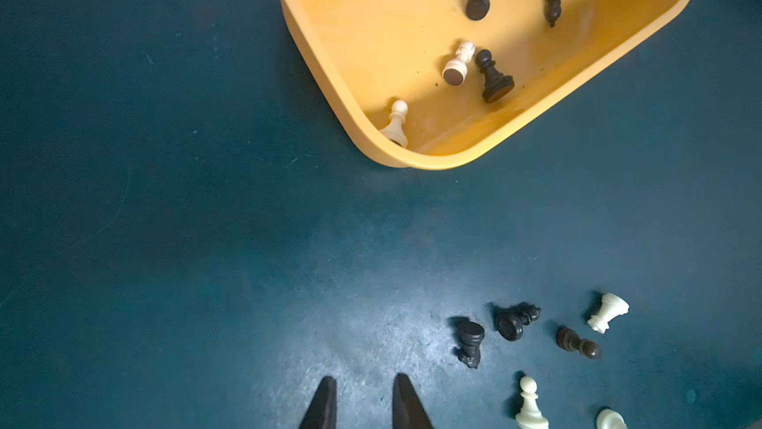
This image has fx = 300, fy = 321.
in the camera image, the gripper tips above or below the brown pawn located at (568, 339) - Below
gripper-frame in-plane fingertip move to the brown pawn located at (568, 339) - Right 15.6 cm, then down 8.3 cm
